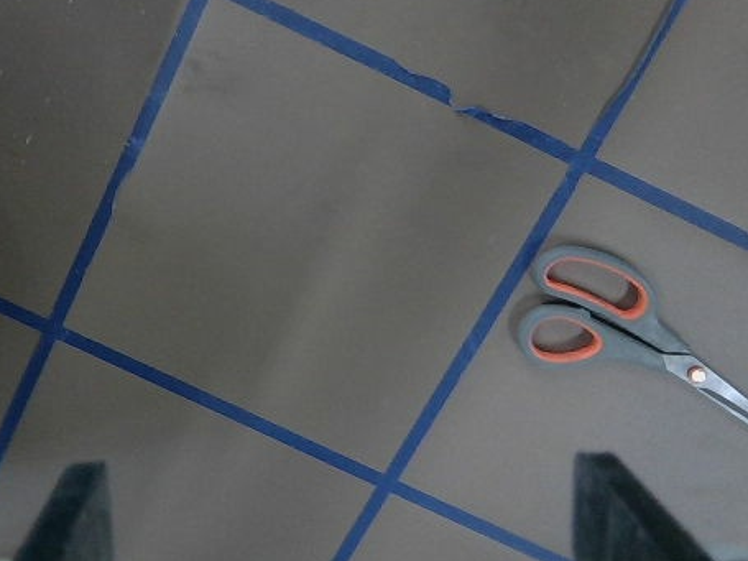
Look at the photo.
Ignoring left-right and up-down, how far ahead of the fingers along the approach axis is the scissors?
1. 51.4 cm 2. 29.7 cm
2

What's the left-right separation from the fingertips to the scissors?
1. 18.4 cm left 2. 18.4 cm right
2

